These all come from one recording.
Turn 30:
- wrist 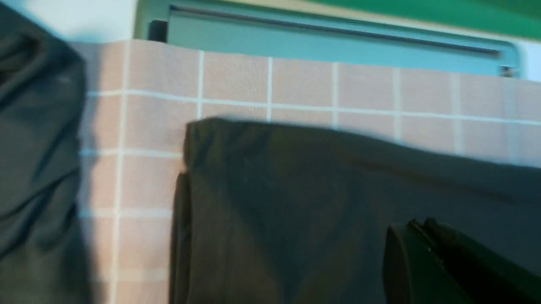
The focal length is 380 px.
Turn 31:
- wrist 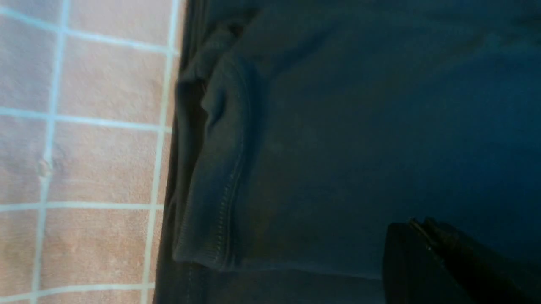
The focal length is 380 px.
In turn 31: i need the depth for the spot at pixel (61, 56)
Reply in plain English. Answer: About 17.8 cm.
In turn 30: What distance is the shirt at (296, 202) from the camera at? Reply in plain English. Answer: Estimated at 26.0 cm.
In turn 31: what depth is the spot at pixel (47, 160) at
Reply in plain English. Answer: The depth is 17.8 cm.
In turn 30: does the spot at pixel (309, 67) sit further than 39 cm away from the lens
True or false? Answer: False
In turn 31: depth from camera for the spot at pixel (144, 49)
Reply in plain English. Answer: Roughly 19.2 cm from the viewpoint.
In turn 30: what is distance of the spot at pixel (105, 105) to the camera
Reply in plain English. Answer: It's about 24.6 cm away.
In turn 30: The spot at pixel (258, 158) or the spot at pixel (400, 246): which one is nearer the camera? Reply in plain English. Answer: It looks like the spot at pixel (400, 246) is nearer.
